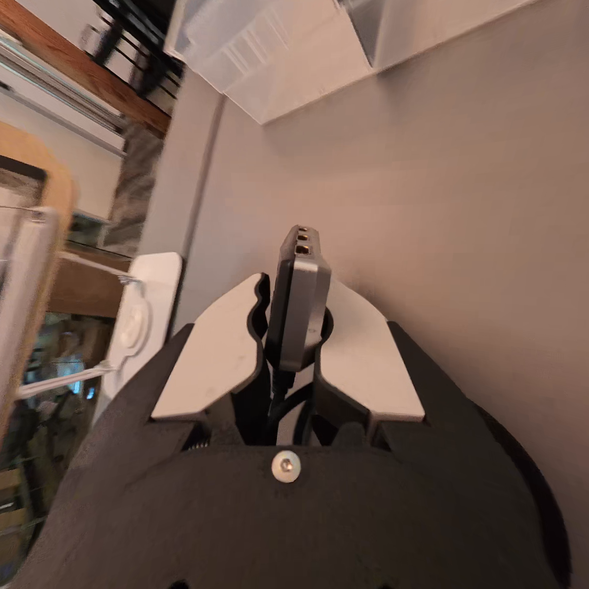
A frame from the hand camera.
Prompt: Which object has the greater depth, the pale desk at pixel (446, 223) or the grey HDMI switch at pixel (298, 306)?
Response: the pale desk

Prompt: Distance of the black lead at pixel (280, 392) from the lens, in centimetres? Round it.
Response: 11 cm

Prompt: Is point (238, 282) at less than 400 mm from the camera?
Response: yes

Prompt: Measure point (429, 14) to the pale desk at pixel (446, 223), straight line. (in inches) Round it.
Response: 5 in

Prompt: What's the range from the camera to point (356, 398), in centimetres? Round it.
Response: 7 cm

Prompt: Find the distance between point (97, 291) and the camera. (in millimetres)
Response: 2196 mm

